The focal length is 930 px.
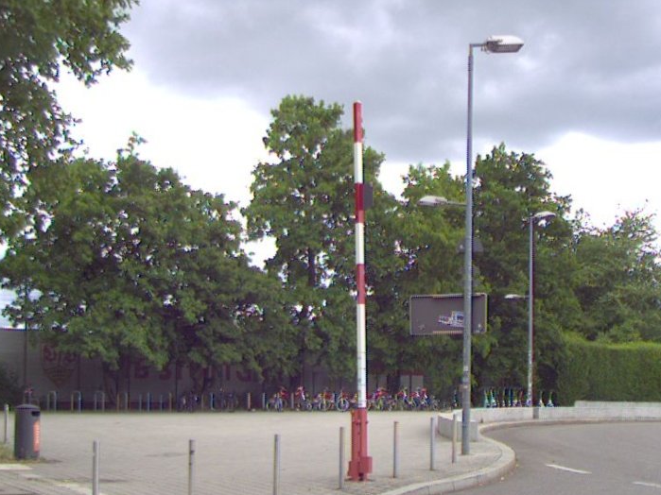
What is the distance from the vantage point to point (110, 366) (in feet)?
134

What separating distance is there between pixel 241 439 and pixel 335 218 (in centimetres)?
2756

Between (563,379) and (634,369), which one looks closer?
(563,379)

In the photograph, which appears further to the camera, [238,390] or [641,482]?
[238,390]

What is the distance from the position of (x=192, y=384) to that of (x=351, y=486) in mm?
30764

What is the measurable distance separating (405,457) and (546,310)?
37.0 metres

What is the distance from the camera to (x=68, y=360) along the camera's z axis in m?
42.7

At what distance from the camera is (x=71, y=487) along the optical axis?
12.3 meters

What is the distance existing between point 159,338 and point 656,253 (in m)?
43.9

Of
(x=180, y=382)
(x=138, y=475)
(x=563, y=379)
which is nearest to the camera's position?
(x=138, y=475)

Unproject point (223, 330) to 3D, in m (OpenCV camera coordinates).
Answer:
(-4.89, 3.59, 42.17)

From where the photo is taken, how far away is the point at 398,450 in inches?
726

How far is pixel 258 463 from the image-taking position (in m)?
15.8

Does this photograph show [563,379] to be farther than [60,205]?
Yes

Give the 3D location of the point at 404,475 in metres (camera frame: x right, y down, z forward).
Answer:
(1.13, 3.35, 14.01)

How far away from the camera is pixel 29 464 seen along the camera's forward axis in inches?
598

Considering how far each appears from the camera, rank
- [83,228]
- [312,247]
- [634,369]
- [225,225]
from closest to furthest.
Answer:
[83,228]
[225,225]
[312,247]
[634,369]

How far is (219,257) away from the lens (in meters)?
39.5

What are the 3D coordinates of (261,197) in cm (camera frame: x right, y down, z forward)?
(-340, -230, 4630)

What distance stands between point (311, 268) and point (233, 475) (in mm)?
34289

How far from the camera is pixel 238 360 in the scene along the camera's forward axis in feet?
149

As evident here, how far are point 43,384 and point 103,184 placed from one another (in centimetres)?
919

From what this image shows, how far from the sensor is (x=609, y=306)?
221 ft
